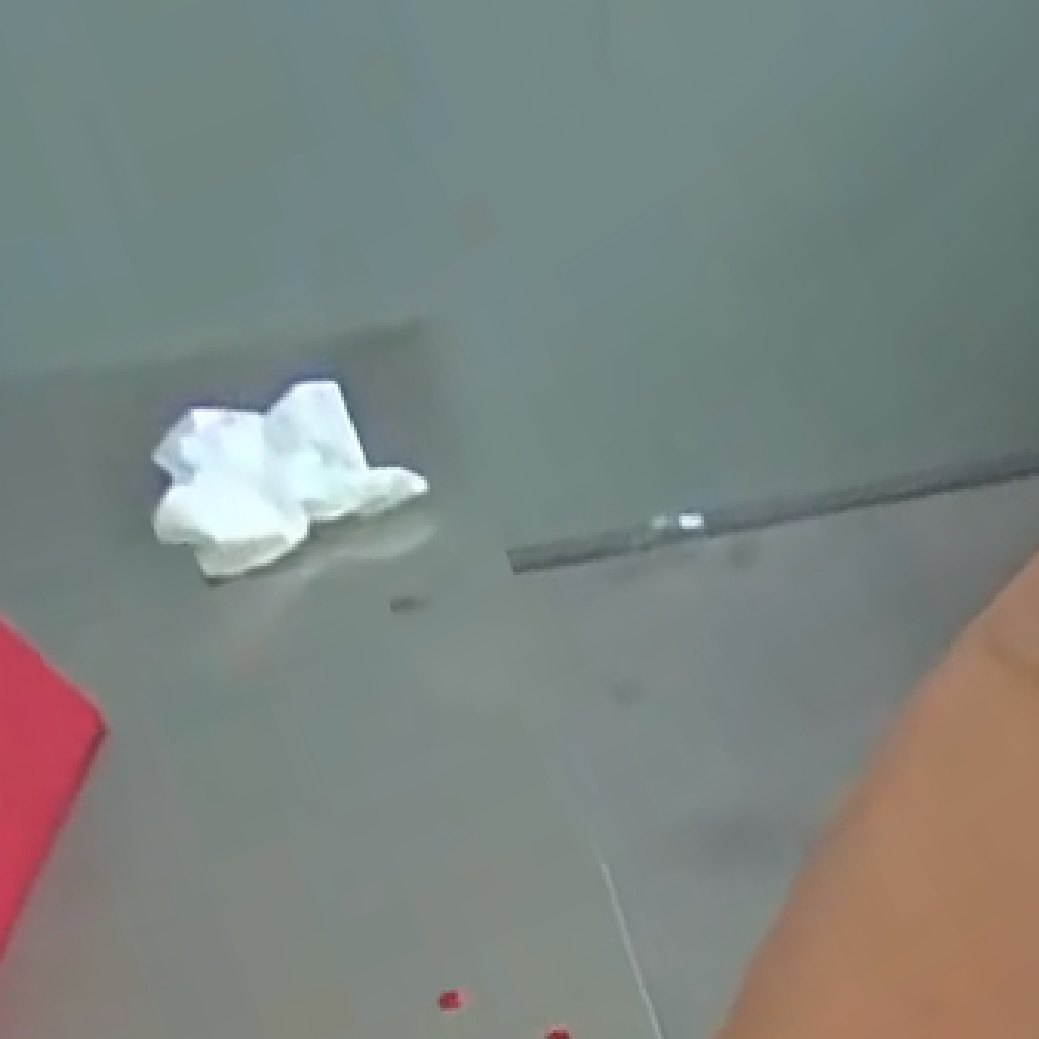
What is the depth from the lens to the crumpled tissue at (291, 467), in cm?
59.1
